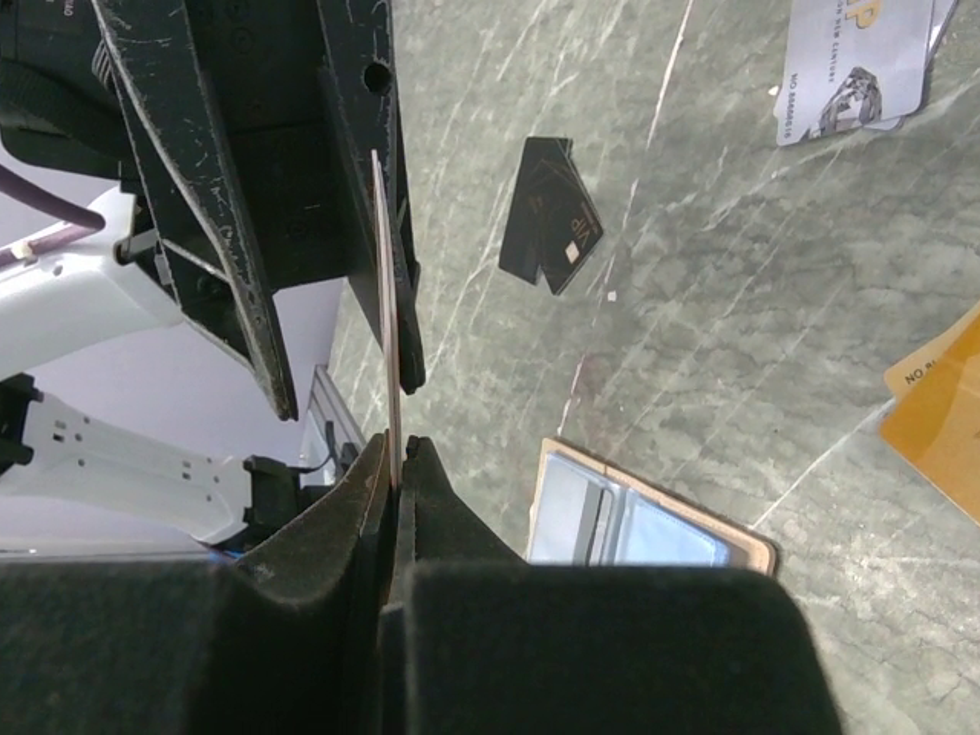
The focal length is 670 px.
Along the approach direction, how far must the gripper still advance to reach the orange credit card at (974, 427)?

2.9 cm from the fingertips.

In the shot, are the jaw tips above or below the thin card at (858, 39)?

In the shot, the jaw tips are below the thin card at (858, 39).

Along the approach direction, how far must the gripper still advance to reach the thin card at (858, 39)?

16.1 cm from the fingertips.

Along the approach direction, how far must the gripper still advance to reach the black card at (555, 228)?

24.5 cm from the fingertips.

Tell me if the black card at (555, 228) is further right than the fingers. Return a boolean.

true

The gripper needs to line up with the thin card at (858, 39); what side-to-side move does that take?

That's 16.0 cm right.

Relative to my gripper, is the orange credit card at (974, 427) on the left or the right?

Confirmed: right.

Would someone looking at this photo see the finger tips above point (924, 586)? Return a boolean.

True.

